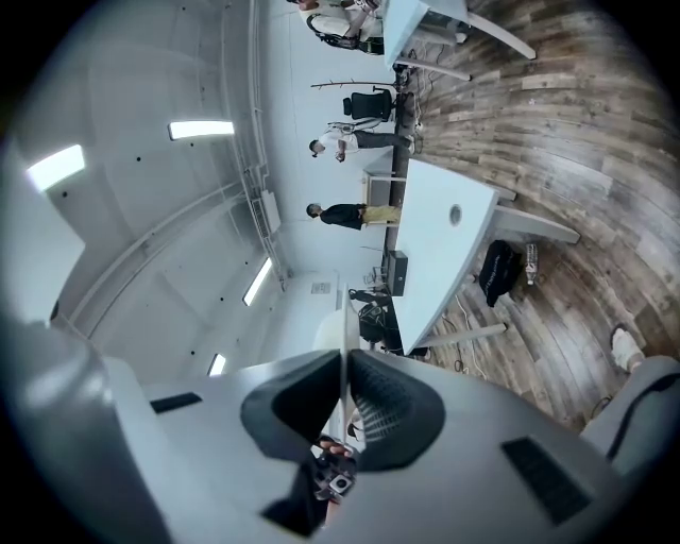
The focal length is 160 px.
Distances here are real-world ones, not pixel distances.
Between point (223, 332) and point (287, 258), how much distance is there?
109.10 inches

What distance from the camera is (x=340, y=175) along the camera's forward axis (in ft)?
10.341

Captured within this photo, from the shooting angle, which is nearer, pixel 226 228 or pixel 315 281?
pixel 226 228

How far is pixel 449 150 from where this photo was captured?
1206mm

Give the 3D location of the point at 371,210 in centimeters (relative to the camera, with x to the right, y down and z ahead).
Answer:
(38.3, -84.0, 216.7)

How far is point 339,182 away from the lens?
10.651 ft

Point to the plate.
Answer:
[343, 313]

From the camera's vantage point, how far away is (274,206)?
11.007ft

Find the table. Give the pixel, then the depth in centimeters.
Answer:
(436, 239), 51.4 centimeters

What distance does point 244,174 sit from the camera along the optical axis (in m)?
2.402

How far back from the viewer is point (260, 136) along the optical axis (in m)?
2.298

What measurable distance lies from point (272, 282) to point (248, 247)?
3.863 feet

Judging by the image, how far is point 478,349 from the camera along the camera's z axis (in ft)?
3.224

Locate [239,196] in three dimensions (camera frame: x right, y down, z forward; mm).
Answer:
(-2068, -1472, 2678)

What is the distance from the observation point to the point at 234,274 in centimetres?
276.4

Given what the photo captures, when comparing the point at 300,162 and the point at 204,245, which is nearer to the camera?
the point at 204,245

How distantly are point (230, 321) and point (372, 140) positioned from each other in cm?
381.5

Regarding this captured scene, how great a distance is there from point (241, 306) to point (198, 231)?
1.642 meters

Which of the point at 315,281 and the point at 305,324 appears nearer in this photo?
the point at 305,324
